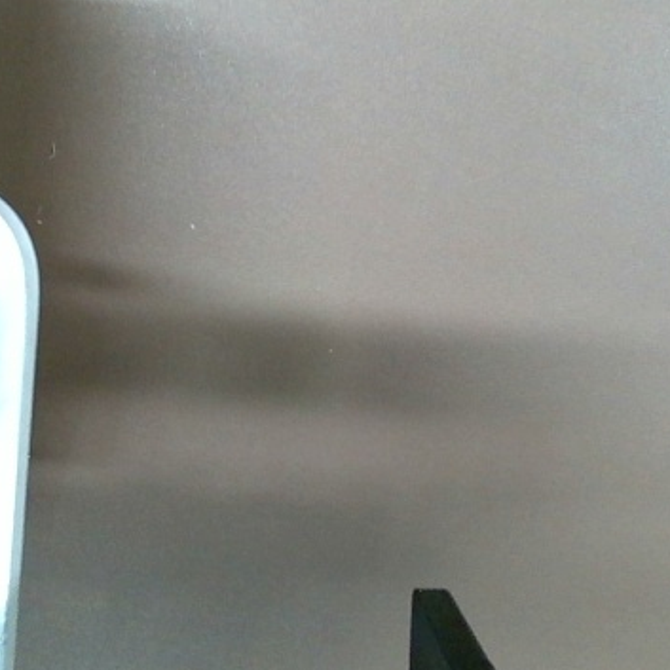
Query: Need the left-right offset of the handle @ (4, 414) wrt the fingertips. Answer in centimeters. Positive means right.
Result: -2.9
